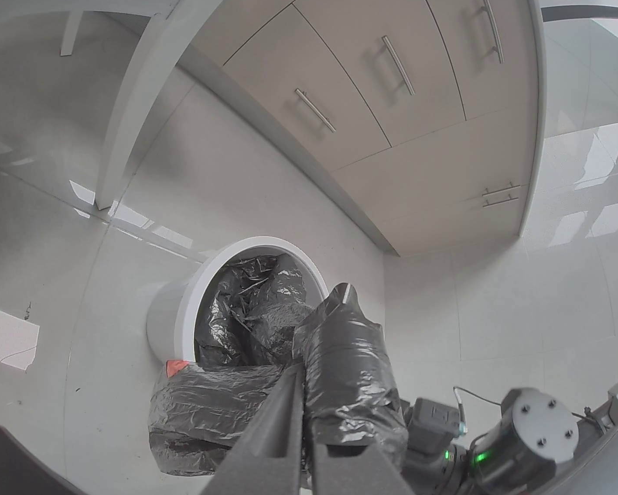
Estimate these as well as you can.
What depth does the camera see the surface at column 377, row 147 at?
~61.8 centimetres
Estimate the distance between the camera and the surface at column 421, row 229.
~99.2 centimetres
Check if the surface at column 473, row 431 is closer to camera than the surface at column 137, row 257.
no
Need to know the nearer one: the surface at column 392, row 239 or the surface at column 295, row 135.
the surface at column 295, row 135
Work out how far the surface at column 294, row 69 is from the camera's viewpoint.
~43.4 centimetres
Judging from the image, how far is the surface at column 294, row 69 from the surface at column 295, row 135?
~19.4 centimetres
